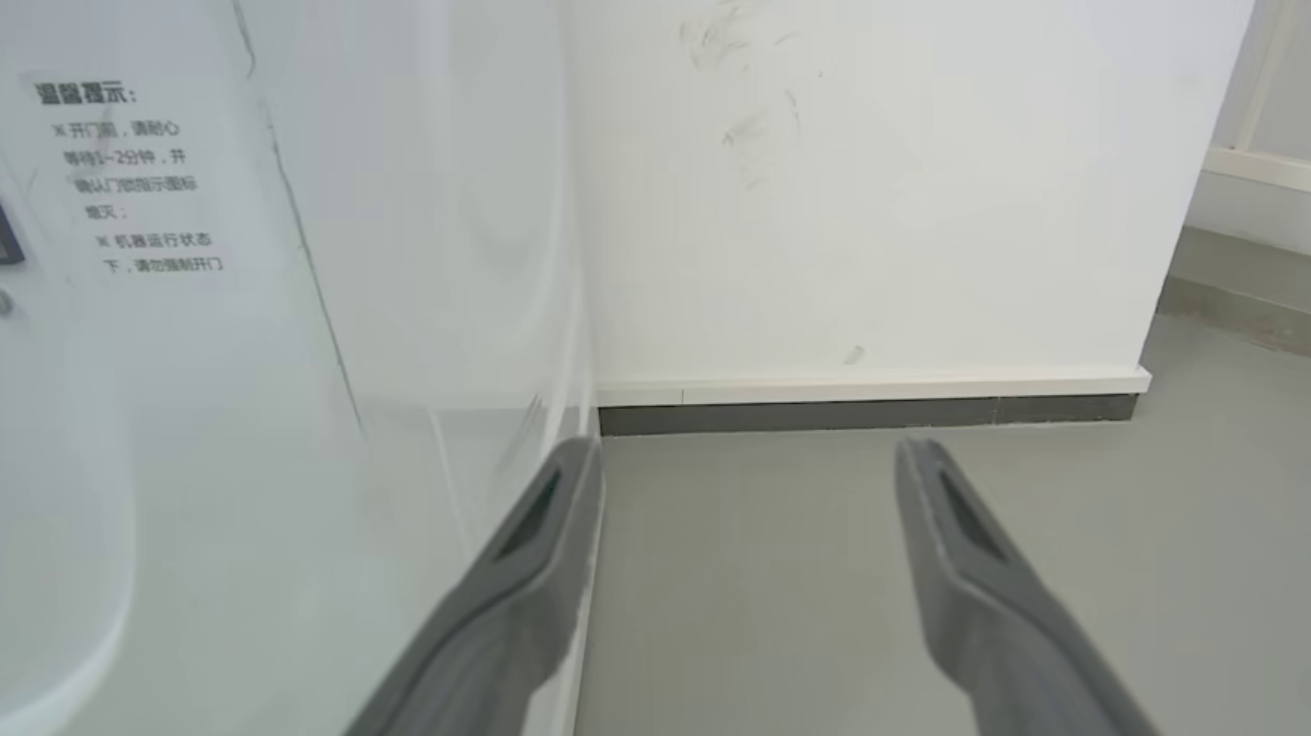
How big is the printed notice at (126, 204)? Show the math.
Actual size ≈ 4.9 cm
Edge pixels: (120, 80), (131, 280)
Size in the image = √((131 − 120)² + (280 − 80)²) = 200 px
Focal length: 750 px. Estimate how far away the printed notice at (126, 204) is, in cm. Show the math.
Depth = focal length × actual size / size in the image = 750 × 4.9 / 200 = 18.4 cm
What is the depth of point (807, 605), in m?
0.719
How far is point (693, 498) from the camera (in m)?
0.851
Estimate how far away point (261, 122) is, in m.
0.173
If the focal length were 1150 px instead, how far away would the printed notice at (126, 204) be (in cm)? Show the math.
Depth = focal length × actual size / size in the image = 1150 × 4.9 / 200 = 28.2 cm
